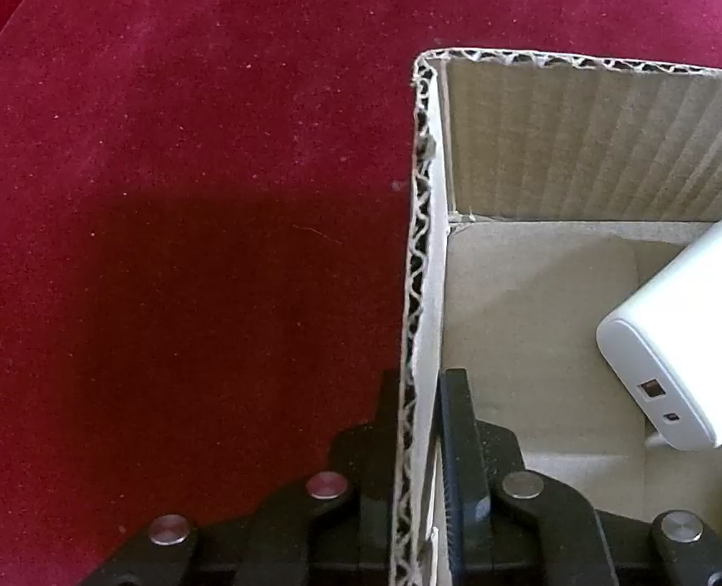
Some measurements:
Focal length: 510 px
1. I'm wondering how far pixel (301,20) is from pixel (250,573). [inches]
7.5 inches
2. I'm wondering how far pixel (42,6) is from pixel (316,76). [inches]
9.0 inches
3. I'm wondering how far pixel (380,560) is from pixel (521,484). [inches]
1.1 inches
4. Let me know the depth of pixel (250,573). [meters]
0.065 meters
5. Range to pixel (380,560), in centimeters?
6.9 centimeters
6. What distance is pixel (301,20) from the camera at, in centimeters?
18.3 centimeters
